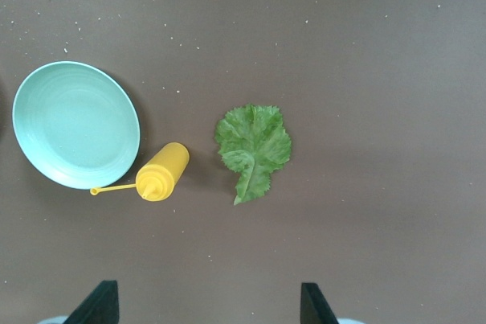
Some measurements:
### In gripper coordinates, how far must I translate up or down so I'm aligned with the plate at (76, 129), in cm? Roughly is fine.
10 centimeters up

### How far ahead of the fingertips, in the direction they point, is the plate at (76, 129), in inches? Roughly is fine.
14 inches

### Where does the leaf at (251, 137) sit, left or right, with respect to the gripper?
right

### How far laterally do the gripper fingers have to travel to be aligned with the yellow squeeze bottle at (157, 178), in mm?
77 millimeters left

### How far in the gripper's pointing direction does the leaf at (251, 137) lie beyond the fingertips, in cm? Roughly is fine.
34 centimeters

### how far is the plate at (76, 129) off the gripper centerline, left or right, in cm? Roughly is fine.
24 centimeters left

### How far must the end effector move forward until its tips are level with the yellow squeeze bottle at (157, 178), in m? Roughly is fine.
0.21 meters

